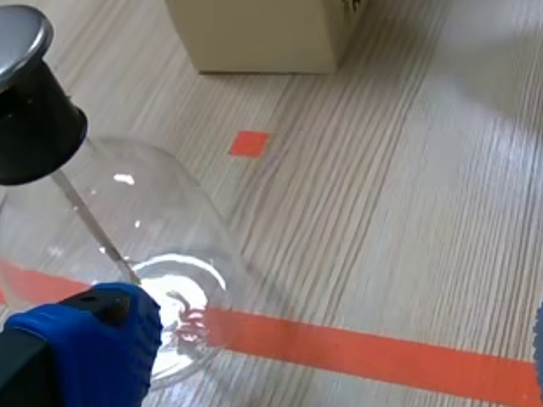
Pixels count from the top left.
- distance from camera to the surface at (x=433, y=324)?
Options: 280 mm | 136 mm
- 280 mm
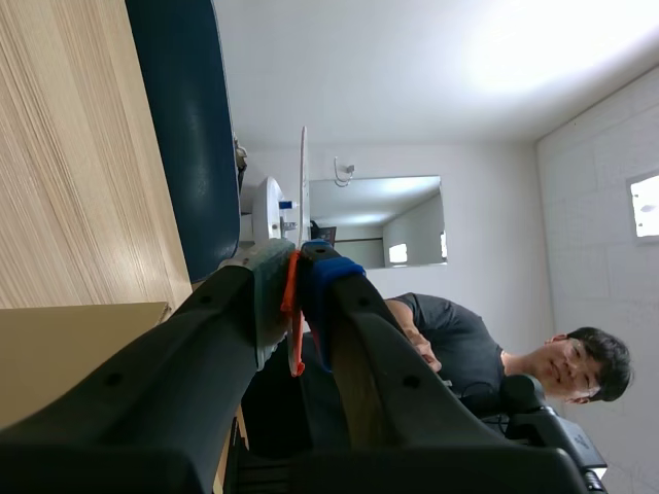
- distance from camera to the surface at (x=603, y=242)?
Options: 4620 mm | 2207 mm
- 2207 mm
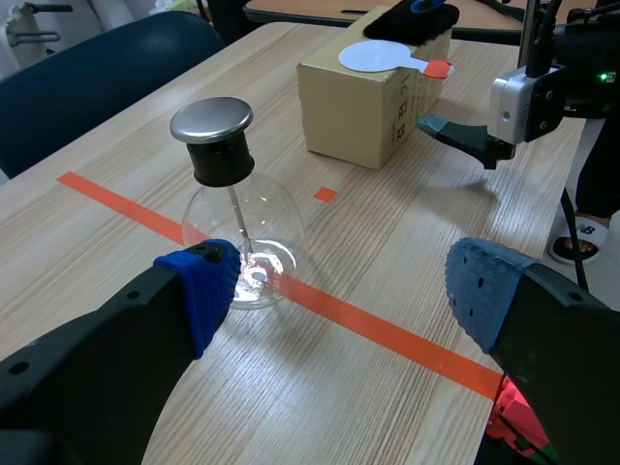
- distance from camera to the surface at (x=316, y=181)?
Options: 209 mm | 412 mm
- 412 mm
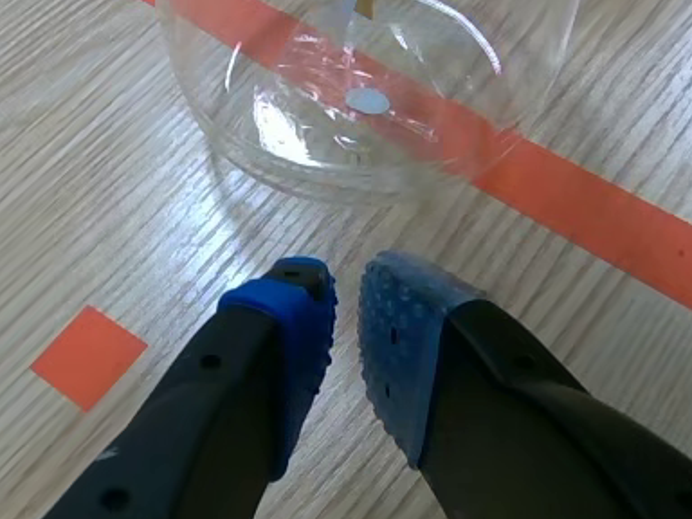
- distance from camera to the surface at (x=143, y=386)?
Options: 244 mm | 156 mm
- 156 mm
